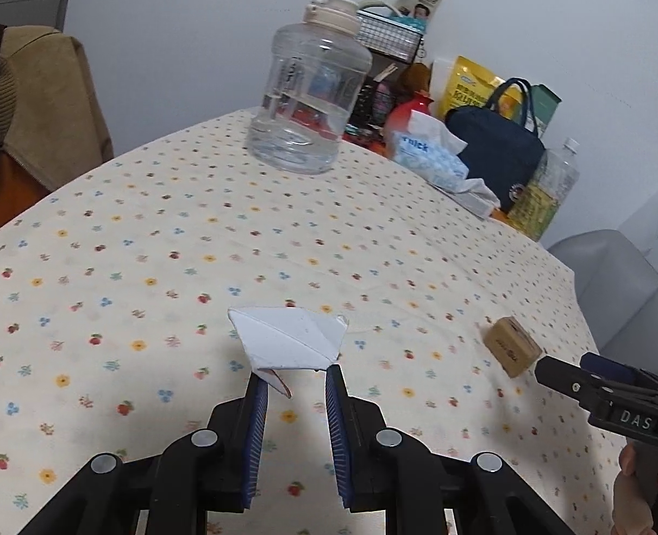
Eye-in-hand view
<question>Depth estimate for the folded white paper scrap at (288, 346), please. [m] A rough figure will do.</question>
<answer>0.12 meters.</answer>
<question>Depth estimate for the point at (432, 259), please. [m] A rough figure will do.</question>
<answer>0.34 meters.</answer>
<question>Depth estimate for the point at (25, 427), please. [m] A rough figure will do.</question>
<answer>0.09 meters.</answer>
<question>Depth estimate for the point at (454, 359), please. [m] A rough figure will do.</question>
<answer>0.24 meters.</answer>
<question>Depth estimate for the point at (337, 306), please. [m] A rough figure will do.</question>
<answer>0.23 meters.</answer>
